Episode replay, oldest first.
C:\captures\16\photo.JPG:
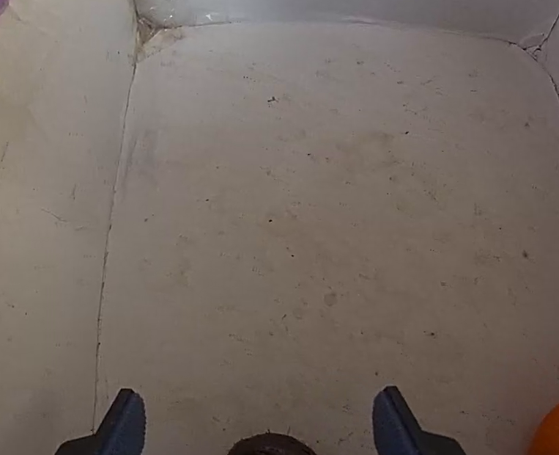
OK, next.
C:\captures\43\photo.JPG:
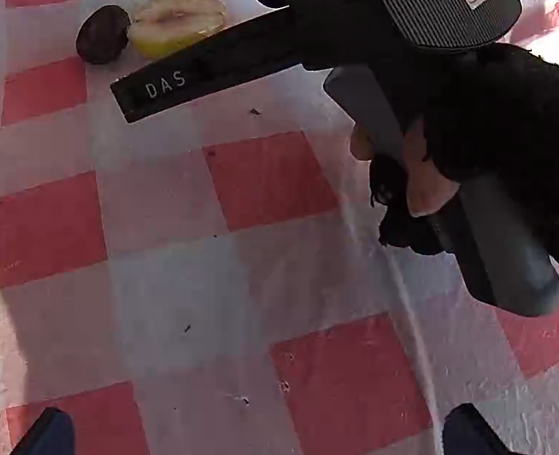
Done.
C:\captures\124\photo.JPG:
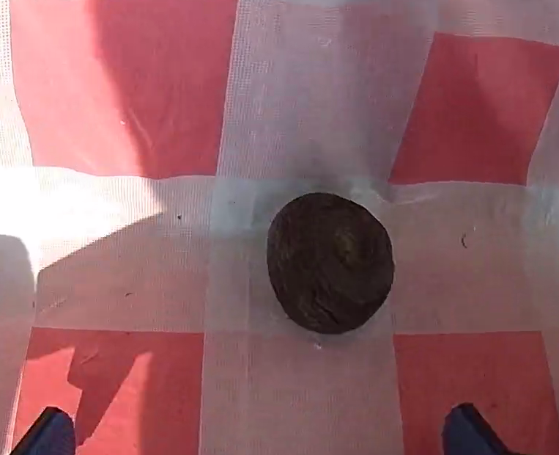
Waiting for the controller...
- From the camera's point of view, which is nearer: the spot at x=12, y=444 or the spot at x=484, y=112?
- the spot at x=12, y=444
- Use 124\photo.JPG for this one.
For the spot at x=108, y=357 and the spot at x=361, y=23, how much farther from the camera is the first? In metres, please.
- 0.021 m
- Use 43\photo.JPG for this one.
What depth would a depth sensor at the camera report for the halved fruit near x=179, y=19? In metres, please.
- 0.254 m
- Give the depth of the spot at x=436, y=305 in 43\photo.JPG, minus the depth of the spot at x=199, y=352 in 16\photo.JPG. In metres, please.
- 0.035 m
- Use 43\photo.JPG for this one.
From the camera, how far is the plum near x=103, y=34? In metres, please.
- 0.248 m
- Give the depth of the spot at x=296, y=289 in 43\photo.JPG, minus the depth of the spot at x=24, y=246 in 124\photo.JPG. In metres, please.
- 0.066 m
